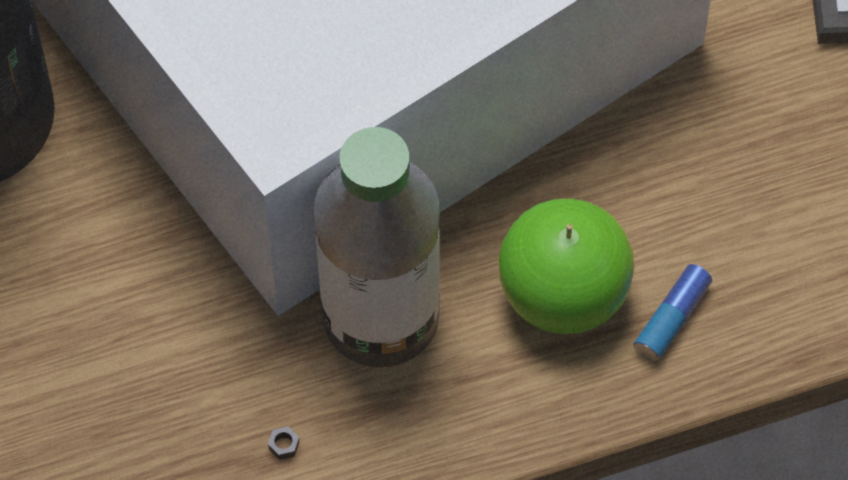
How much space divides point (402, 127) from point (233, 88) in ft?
0.509

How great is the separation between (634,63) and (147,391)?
28.7 centimetres

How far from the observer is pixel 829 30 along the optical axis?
4.697ft

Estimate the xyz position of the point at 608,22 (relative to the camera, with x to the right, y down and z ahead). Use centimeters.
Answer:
(8.7, -10.3, 135.4)

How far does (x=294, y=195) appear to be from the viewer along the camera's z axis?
128.6 centimetres

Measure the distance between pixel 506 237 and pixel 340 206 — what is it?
0.117 m

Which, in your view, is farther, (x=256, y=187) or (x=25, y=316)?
(x=25, y=316)

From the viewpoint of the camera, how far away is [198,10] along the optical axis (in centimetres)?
145.1

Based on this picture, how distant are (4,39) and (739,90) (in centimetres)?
36.8

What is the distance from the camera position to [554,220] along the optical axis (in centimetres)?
133.2

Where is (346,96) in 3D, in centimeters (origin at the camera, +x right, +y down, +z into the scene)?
(-3.9, -7.1, 142.7)

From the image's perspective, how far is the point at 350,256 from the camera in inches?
49.87

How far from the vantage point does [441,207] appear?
139.6 cm

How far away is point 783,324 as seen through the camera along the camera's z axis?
1370 mm

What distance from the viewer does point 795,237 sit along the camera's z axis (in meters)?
1.392

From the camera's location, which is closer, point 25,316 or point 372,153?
point 372,153
